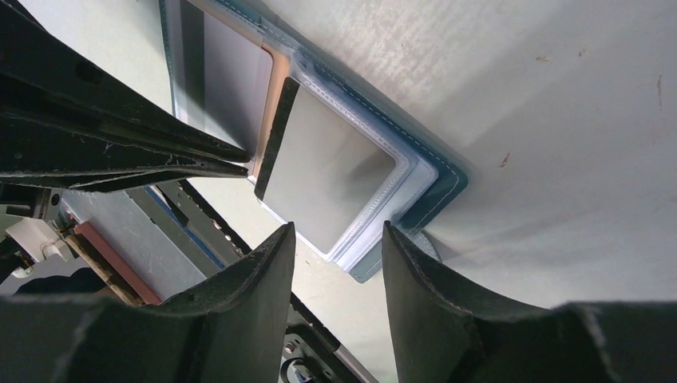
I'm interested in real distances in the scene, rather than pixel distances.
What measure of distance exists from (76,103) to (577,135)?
16.3cm

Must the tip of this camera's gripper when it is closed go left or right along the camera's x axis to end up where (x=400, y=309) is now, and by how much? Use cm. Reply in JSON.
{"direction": "right", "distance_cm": 1.9}

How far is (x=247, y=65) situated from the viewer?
14.5cm

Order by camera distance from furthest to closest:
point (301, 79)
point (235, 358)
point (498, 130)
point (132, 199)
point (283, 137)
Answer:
point (132, 199), point (283, 137), point (301, 79), point (498, 130), point (235, 358)

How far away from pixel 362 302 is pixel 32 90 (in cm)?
19.1

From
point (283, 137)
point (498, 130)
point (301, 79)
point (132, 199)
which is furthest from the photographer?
point (132, 199)

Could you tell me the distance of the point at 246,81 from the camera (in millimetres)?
150

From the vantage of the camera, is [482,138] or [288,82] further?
[288,82]

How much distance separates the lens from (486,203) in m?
0.13

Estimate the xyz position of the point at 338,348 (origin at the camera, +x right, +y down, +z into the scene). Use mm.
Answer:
(-3, 133, 290)

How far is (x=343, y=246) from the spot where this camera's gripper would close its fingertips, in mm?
30

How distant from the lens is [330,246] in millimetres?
184

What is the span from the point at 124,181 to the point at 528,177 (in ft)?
0.61

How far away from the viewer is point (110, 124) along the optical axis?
5.32 inches

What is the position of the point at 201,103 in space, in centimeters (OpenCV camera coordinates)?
(-7.3, -4.6, 17.9)

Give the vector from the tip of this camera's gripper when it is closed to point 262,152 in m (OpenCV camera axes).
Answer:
(-0.038, -0.036, 0.023)

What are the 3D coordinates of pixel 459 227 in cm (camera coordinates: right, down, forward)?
(4.8, 1.4, 14.0)

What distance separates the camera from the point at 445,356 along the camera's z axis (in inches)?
2.37

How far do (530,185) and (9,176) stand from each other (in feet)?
0.55

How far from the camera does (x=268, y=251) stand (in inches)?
4.20

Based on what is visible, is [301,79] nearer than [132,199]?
Yes

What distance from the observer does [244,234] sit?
0.27 metres

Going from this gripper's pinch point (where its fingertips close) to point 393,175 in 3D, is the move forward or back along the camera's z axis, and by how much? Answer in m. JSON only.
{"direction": "back", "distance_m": 0.018}

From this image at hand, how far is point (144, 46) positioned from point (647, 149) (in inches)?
9.24

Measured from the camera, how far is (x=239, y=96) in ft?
0.52

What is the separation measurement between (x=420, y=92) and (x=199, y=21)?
99 mm

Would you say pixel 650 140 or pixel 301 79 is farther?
pixel 301 79
